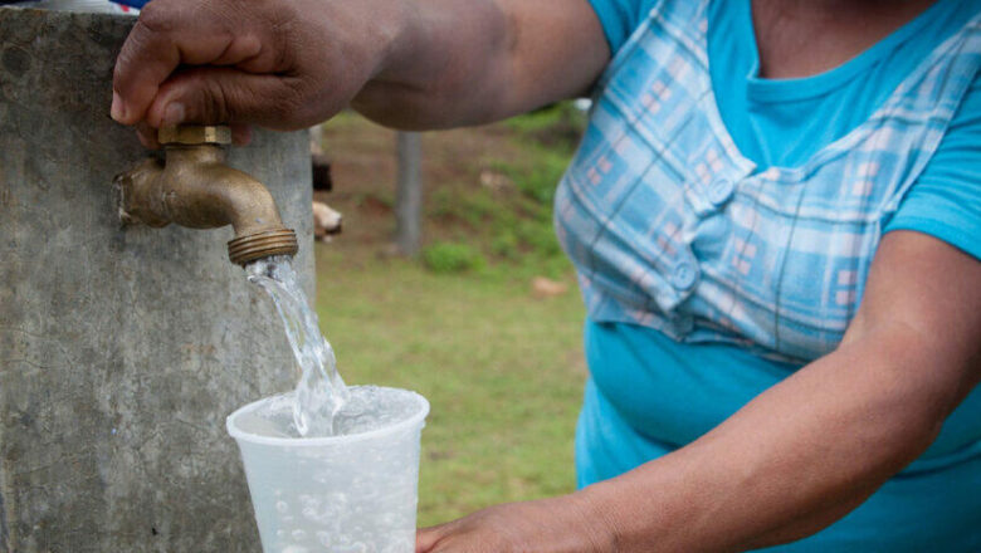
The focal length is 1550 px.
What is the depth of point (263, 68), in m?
0.64
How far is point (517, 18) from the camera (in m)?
0.79
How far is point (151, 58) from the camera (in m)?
0.61
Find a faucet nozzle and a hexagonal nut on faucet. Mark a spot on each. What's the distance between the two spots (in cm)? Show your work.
Faucet nozzle: pixel (205, 194), depth ≈ 63.9 cm
Hexagonal nut on faucet: pixel (194, 135), depth ≈ 64.3 cm
Offset in the image plane ≈ 2.5 cm
Depth offset = 64.3 - 63.9 = 0.4 cm
Straight-line distance = √(offset in the image plane² + depth offset²) = √(2.5² + 0.4²) = 2.5 cm
